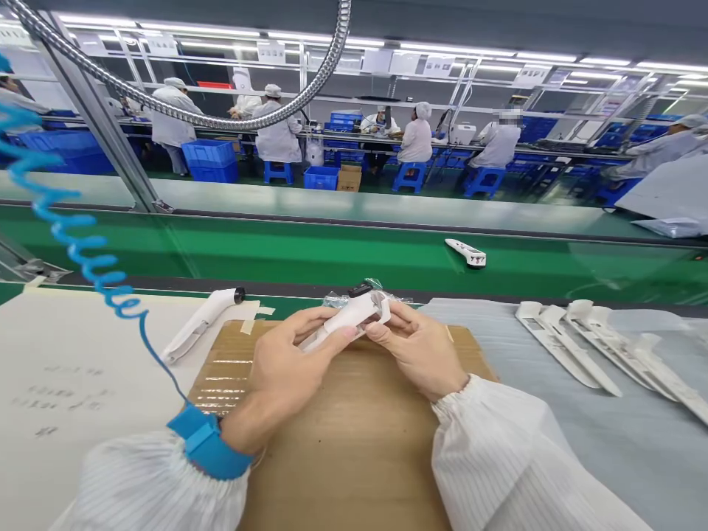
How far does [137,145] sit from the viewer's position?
3.67 metres

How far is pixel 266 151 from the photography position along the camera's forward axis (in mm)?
2864

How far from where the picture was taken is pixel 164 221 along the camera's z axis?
655mm

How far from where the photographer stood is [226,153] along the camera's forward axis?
9.307 ft

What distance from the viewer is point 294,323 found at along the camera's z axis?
0.23 meters

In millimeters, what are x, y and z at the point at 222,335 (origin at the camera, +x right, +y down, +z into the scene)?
(-180, 128, 301)

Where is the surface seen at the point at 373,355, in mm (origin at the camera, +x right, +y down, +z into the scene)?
(24, 155, 306)

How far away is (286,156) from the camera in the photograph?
9.622ft

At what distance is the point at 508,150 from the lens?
10.355 ft

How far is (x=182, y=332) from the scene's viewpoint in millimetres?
269

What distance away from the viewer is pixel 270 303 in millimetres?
365

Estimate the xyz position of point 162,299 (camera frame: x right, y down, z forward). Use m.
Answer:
(-0.300, 0.071, 0.332)

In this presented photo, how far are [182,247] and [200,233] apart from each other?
0.12 m
